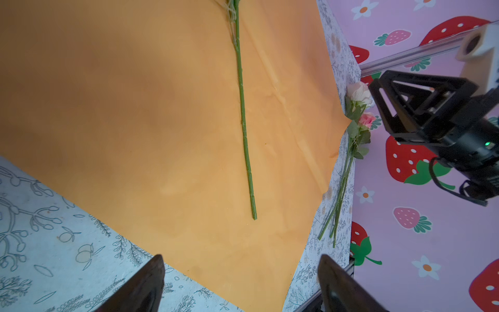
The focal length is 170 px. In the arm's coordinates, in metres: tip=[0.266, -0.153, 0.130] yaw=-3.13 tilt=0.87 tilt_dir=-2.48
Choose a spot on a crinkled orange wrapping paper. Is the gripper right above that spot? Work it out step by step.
Crinkled orange wrapping paper: at (120, 116)
Going straight down, the gripper lands at: (161, 218)
Error right in the picture: about -0.036 m
Error up in the picture: about 0.091 m
Picture right, in the arm's axes = (cos(yaw), sin(yaw)) = (cos(-3.13), sin(-3.13)) = (-1.000, -0.012)
Picture up, in the arm's axes = (-sin(yaw), cos(yaw)) = (0.012, -1.000)
Move = error right * picture right + error up * picture up = -0.036 * (-1.000, -0.012) + 0.091 * (0.012, -1.000) = (0.037, -0.091) m
Target = tip + move = (0.266, -0.153) + (0.037, -0.091) = (0.303, -0.244) m
Distance to move = sqrt(0.037^2 + (-0.091)^2) = 0.098 m
Lined up (within 0.02 m)? 0.098 >= 0.02, so no
